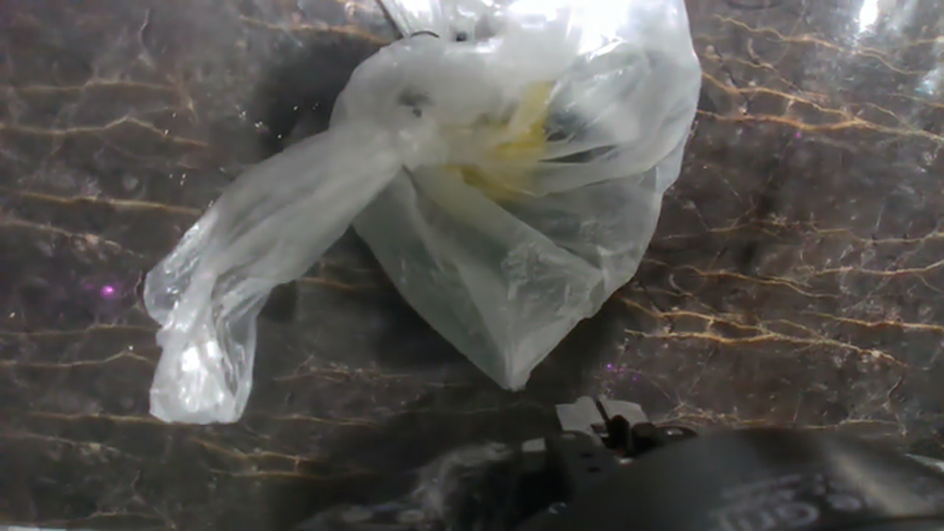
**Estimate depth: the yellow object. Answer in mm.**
317

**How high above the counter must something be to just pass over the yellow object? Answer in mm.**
93

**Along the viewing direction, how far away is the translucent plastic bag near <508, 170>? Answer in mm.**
317

